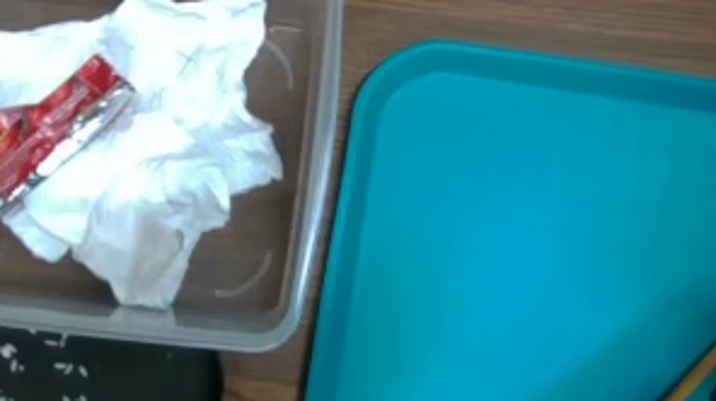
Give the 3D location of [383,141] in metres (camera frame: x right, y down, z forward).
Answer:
(0.013, -0.032, 0.436)

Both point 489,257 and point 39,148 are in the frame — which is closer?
point 39,148

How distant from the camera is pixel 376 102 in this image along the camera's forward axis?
43.3cm

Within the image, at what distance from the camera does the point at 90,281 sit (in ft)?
1.367

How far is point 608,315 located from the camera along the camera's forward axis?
1.418 feet

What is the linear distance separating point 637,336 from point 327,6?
0.243 metres

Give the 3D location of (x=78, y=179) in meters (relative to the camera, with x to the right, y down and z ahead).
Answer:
(-0.148, -0.011, 0.405)

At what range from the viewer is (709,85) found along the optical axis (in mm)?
440

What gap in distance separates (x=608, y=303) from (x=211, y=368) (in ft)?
0.712

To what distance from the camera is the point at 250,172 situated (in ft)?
1.381

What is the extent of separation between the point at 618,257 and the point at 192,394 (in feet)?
0.794

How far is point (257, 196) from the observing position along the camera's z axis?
0.431 meters

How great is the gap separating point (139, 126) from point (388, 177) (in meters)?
0.136

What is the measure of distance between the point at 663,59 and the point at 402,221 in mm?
172

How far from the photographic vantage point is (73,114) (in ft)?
1.274

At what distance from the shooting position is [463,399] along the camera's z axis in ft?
1.386

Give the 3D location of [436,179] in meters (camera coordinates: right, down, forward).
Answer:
(0.042, -0.011, 0.435)

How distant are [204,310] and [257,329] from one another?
0.265 ft

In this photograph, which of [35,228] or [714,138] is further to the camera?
[714,138]

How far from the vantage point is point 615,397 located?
42.7cm

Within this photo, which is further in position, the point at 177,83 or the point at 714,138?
the point at 714,138
